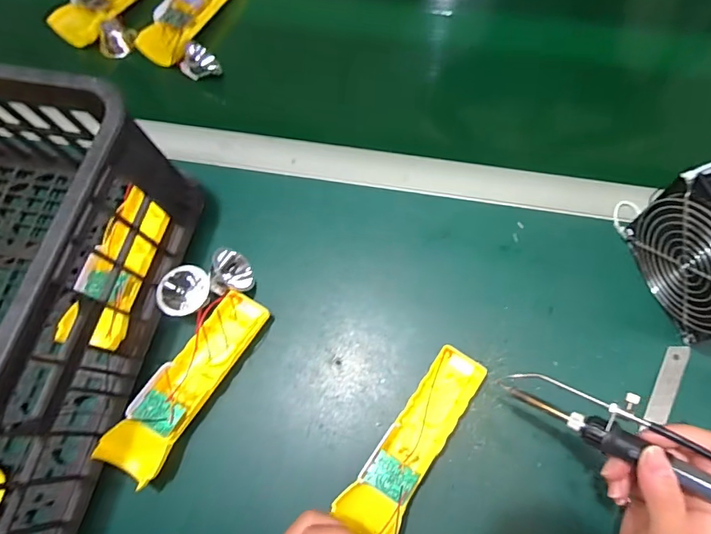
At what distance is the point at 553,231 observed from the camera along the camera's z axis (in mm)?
414

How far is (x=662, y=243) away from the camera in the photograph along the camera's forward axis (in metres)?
0.35

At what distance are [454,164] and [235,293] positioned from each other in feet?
0.90

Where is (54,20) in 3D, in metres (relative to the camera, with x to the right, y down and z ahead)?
(-0.339, -0.282, 0.572)

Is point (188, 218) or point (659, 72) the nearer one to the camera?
point (188, 218)

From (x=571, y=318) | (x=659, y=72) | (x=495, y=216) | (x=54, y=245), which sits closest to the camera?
(x=54, y=245)

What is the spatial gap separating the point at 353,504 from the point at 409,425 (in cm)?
7.0

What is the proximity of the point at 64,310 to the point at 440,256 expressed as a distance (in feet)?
0.97

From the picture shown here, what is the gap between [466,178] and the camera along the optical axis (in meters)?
0.47

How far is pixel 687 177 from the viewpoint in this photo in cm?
29.5

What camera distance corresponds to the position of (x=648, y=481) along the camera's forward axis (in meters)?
0.23

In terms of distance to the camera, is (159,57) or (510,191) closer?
(510,191)

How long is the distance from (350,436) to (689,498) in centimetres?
24.3

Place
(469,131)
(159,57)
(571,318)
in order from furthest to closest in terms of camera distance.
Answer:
(469,131) → (159,57) → (571,318)

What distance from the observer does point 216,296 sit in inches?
16.47

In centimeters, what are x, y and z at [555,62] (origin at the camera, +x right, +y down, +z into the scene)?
(51.3, -52.1, 107.6)

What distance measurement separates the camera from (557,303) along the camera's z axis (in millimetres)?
388

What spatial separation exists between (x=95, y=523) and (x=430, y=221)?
0.37 meters

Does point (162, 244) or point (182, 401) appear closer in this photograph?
point (182, 401)

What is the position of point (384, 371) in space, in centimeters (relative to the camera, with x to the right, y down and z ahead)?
(2.8, 9.3, 39.4)

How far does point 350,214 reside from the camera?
457mm

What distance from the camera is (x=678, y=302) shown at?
1.133 feet

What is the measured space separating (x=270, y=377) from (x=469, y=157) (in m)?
0.93
